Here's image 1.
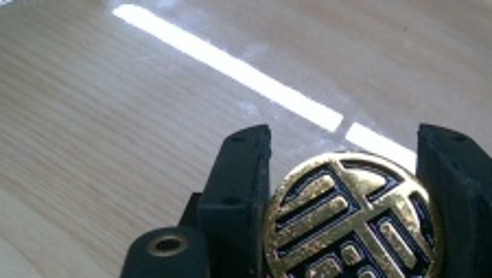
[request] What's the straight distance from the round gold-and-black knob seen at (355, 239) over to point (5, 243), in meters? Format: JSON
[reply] {"value_m": 0.12}
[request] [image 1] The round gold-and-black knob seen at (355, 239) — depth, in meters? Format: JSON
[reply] {"value_m": 0.08}
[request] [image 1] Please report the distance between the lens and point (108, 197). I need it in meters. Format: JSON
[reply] {"value_m": 0.16}
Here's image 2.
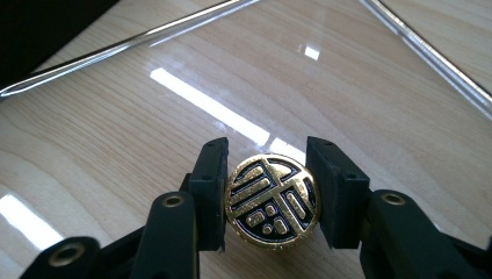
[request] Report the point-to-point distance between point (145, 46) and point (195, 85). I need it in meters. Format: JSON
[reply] {"value_m": 0.04}
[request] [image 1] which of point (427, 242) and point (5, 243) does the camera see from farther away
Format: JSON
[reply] {"value": "point (5, 243)"}
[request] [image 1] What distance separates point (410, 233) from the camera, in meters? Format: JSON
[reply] {"value_m": 0.08}
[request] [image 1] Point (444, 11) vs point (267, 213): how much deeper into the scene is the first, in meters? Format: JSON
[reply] {"value_m": 0.10}
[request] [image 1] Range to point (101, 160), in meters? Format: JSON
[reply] {"value_m": 0.17}
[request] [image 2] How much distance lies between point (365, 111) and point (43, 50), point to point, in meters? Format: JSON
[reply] {"value_m": 0.18}
